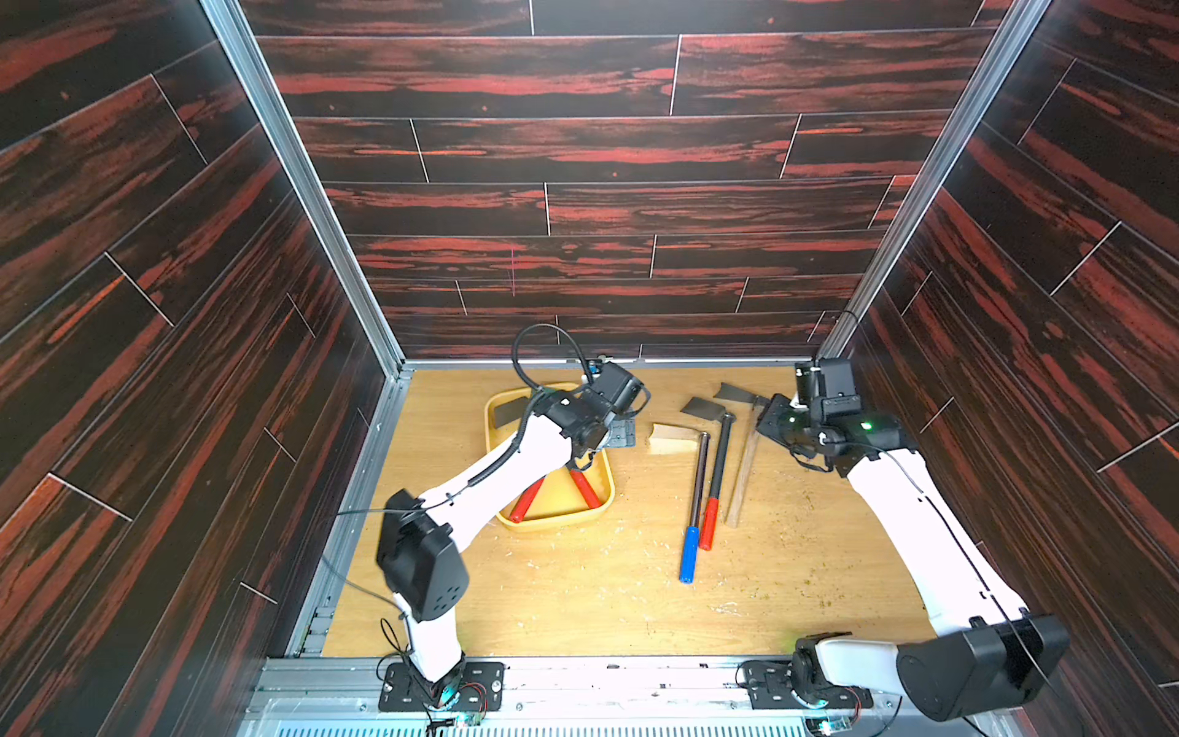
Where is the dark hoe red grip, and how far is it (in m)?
(707, 408), 1.102 m
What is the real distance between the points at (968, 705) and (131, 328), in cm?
98.9
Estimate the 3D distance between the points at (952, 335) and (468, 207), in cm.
94.5
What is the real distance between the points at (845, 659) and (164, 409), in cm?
95.6
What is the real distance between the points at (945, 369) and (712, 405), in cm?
45.4
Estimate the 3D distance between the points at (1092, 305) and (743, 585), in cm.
65.7
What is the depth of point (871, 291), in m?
1.053
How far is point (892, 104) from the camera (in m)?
0.776
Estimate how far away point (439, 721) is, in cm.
71.8
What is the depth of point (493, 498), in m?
0.489
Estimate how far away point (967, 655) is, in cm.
38.5
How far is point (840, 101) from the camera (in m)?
0.772
